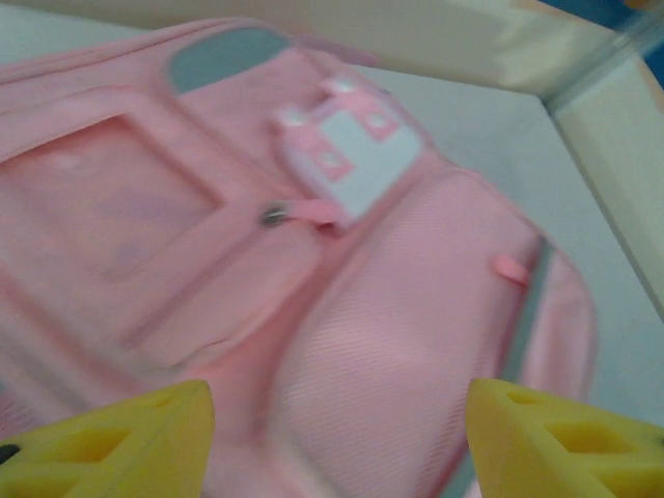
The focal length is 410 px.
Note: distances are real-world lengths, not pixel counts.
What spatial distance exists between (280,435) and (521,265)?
182mm

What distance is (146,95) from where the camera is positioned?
8.80 inches

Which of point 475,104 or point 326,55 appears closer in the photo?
point 326,55

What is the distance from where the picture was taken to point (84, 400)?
158mm

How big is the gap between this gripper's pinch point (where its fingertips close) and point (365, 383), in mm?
92

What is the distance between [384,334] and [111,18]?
1.103 feet

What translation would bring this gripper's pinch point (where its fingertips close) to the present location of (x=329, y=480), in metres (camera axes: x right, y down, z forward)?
(-0.003, 0.057, 0.066)

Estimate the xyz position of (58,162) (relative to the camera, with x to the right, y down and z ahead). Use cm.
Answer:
(-12.9, -4.0, 19.0)

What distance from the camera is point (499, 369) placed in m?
0.219

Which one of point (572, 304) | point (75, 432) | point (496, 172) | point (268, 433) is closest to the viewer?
point (75, 432)

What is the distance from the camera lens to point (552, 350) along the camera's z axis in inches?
9.07

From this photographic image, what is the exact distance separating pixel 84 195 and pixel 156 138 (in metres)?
0.047

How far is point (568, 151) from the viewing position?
653 millimetres

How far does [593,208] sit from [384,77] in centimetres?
38.5

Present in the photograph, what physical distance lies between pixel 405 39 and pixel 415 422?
435mm

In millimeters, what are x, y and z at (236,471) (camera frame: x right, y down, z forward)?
(-39, 90, 164)

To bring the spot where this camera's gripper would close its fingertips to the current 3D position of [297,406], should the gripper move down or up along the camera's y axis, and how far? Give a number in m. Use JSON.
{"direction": "down", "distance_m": 0.029}

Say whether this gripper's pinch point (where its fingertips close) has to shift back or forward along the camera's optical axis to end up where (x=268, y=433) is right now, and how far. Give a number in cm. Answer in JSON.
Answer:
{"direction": "forward", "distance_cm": 6.9}

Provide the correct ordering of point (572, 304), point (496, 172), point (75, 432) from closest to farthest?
point (75, 432) → point (572, 304) → point (496, 172)

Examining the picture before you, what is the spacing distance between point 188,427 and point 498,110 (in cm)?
62.0

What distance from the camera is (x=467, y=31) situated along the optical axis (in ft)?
1.614

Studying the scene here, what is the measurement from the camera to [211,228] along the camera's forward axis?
0.192 metres

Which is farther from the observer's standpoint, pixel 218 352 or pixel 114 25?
pixel 114 25

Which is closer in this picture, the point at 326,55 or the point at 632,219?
the point at 326,55

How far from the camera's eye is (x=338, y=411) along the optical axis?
16.9cm

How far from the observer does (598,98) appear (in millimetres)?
650

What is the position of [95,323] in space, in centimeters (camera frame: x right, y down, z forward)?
(-9.8, 3.1, 16.8)
